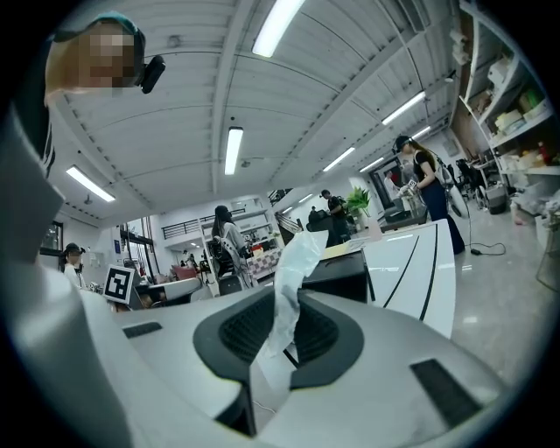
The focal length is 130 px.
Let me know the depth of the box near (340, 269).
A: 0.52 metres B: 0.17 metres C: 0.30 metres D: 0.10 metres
C
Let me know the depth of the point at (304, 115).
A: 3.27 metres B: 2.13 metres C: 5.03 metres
B
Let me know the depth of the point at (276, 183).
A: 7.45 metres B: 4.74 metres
B
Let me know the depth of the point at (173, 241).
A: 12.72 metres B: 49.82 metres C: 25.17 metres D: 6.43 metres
D
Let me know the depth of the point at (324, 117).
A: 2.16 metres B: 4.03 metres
A
